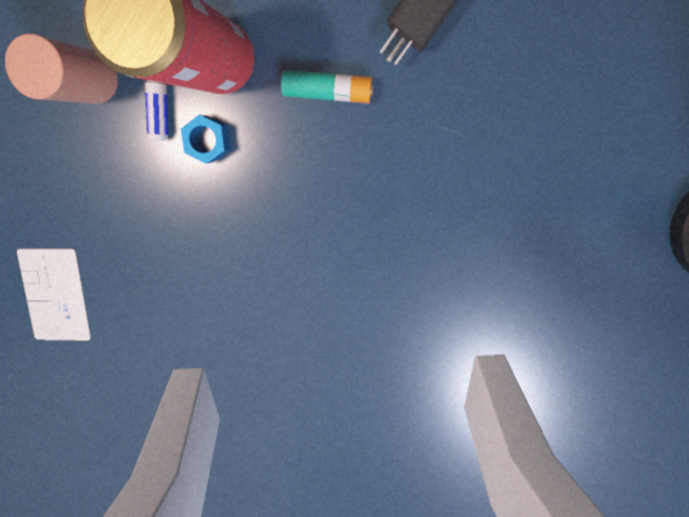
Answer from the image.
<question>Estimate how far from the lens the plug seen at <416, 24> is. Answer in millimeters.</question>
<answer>319 millimeters</answer>
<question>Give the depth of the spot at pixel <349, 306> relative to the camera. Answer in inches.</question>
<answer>16.0 inches</answer>
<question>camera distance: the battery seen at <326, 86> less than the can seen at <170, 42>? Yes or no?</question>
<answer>No</answer>
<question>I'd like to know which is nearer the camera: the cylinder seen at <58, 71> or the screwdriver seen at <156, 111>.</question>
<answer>The cylinder</answer>
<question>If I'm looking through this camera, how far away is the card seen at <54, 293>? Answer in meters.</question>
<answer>0.427 meters</answer>
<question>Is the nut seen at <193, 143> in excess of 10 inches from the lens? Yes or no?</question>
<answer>Yes</answer>
